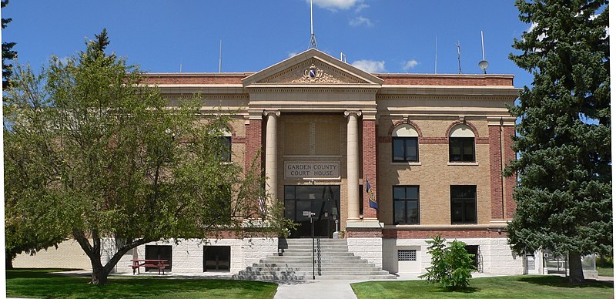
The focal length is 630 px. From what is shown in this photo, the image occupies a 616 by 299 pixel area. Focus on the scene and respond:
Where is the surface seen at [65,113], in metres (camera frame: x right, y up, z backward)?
(-7.71, 1.14, -20.14)

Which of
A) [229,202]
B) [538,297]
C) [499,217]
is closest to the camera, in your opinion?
[538,297]

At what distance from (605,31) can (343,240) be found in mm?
14160

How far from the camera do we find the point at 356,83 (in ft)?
98.6

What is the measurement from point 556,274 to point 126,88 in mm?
18734

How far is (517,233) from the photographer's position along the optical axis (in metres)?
21.6

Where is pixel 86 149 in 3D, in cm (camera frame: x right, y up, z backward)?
(-687, -1, -1969)

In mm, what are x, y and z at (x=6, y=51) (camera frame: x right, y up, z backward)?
(-13509, 4399, -28438)

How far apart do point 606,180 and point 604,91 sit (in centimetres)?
291

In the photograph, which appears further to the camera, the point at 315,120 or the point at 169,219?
the point at 315,120

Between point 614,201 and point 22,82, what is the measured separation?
17.4 metres

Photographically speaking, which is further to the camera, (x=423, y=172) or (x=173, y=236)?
(x=423, y=172)

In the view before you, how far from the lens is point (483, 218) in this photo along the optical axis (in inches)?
1208

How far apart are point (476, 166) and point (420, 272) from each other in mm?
5870

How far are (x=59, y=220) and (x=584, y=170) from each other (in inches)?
644

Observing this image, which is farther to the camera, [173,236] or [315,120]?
[315,120]

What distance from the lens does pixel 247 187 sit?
2253 centimetres

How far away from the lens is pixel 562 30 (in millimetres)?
21641

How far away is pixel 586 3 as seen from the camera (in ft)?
70.9

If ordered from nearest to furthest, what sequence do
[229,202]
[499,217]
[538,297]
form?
[538,297], [229,202], [499,217]

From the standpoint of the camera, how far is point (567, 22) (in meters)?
21.6

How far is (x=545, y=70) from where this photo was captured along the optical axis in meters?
21.8

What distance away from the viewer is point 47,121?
20.1 m
